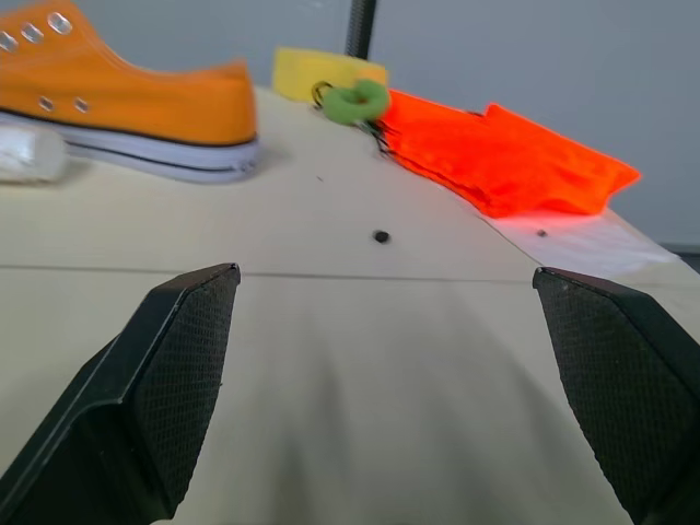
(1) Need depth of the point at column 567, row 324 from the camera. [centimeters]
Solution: Approximately 8.6 cm
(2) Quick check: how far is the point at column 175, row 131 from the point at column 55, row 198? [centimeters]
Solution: Approximately 8.2 cm
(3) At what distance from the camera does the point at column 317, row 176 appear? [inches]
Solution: Approximately 13.5 in
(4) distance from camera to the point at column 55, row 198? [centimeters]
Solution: Approximately 25.4 cm
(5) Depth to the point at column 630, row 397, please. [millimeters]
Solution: Approximately 67 mm
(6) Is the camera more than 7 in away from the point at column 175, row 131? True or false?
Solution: True
